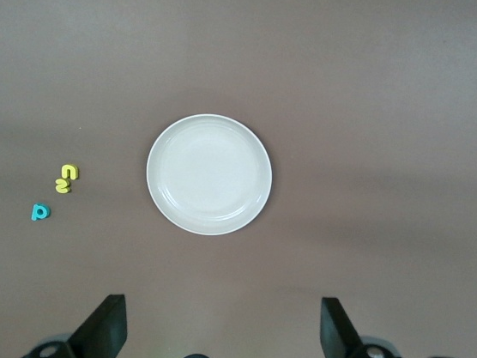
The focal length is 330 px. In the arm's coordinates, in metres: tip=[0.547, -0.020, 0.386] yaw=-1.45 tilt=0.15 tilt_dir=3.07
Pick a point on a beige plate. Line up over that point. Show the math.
Beige plate: pixel (209, 173)
Going straight down, the gripper lands at: (245, 158)
Gap right in the image ≈ -0.059 m
Gap up in the image ≈ -0.025 m
Image right, in the arm's axes = (cos(yaw), sin(yaw)) = (cos(-1.45), sin(-1.45)) = (0.121, -0.993)
Image up, in the arm's axes = (-sin(yaw), cos(yaw)) = (0.993, 0.121)
Move = gap right * image right + gap up * image up = -0.059 * (0.121, -0.993) + (-0.025) * (0.993, 0.121) = (-0.032, 0.056) m
New position = tip + move = (0.547, -0.020) + (-0.032, 0.056) = (0.515, 0.036) m
Distance to move = sqrt((-0.032)^2 + 0.056^2) = 0.064 m
Lined up already (within 0.02 m)? 0.064 >= 0.02, so no
